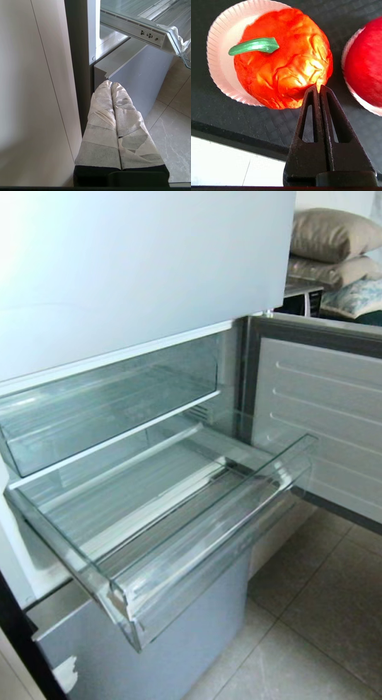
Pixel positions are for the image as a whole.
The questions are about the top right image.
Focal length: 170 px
- depth of the orange ribbed fruit at (284,60): 0.115 metres
- greater camera distance (point (358,98), point (354,29)): point (354,29)
- the white paper cup at (218,53) vs point (301,89) farther: the white paper cup at (218,53)
- estimated depth of the dark textured mat at (266,124): 0.176 metres
- true distance the white paper cup at (218,53) to point (205,28): 0.034 metres
- farther target (point (205,28), point (272,76)): point (205,28)
- real distance point (272,76) to the orange ribbed fruit at (284,60): 0.014 metres
